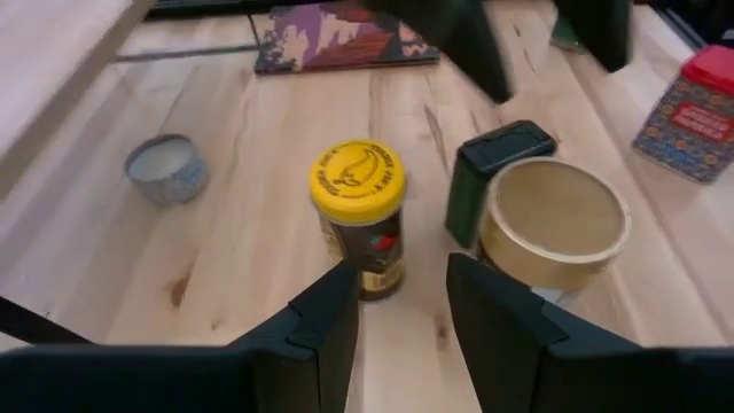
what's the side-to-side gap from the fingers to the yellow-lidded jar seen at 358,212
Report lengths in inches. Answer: left: 0.6
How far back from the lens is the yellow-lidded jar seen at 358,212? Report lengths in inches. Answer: 6.7
